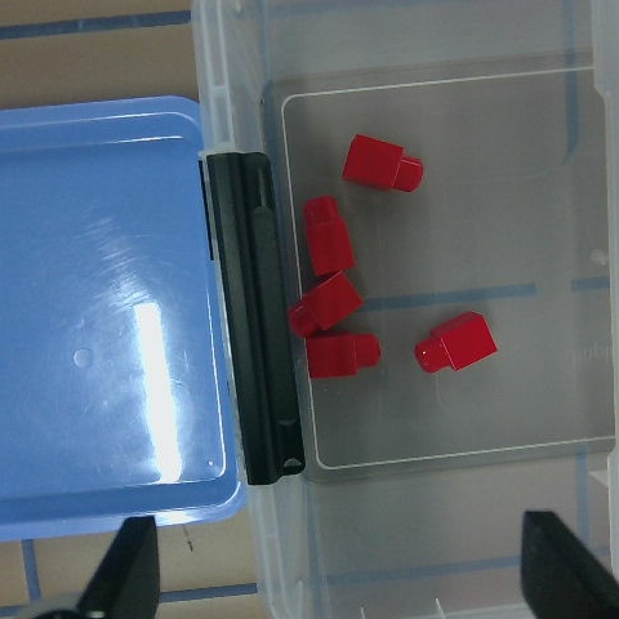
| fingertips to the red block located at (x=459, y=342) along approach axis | 31 centimeters |
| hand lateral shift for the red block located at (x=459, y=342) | right 12 centimeters |
